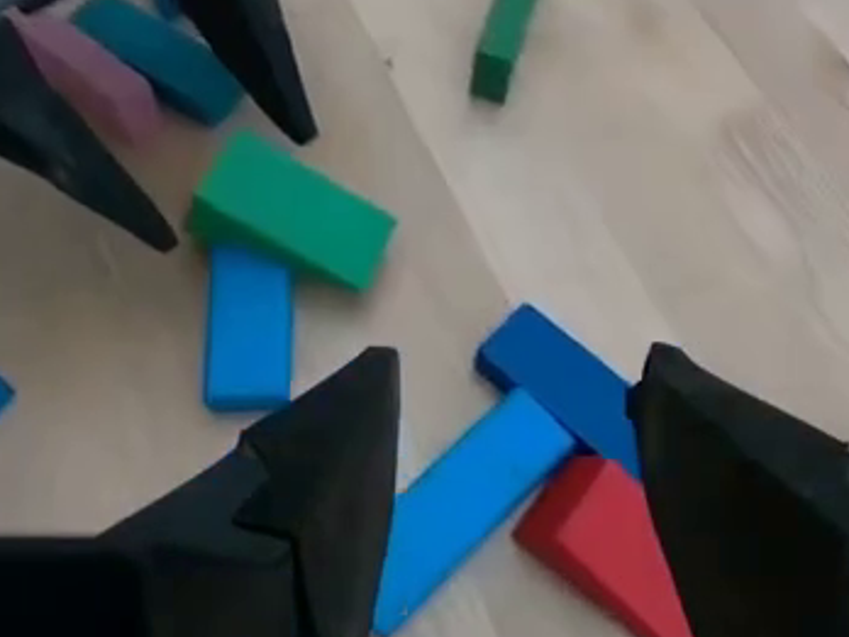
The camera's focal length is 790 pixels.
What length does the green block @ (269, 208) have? Around 2.4 in long.
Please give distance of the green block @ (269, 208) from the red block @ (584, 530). I'd say 5.2 in.
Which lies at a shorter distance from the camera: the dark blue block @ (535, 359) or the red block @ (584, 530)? Should be the red block.
